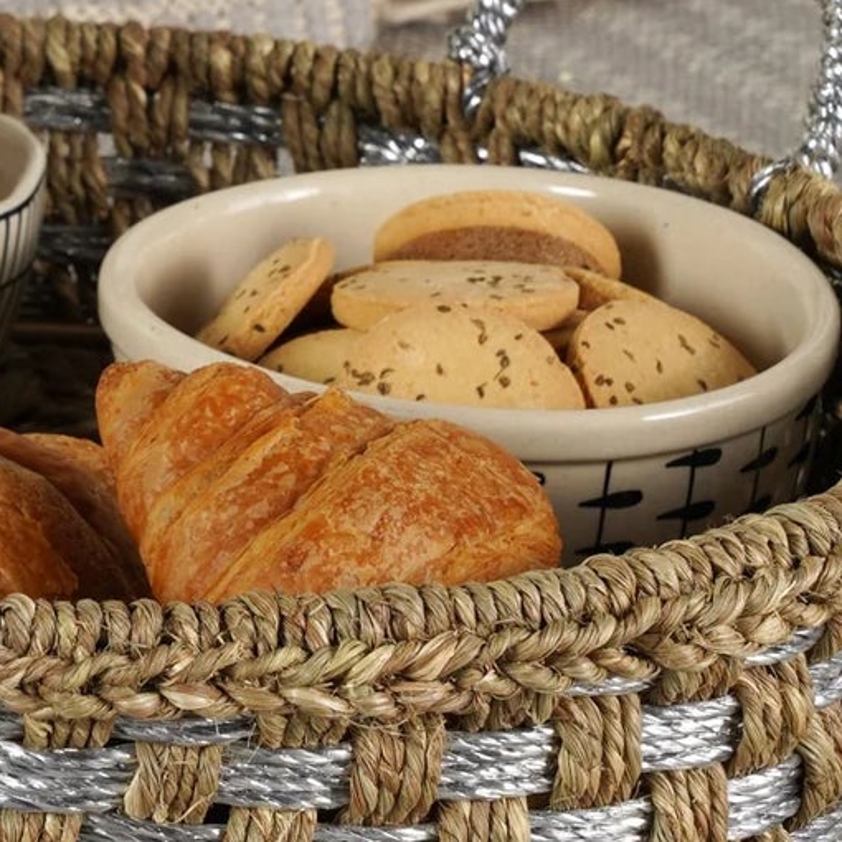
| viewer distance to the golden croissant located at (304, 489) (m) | 0.737 |
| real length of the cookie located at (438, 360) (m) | 0.054 |
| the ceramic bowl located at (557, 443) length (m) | 0.136 |
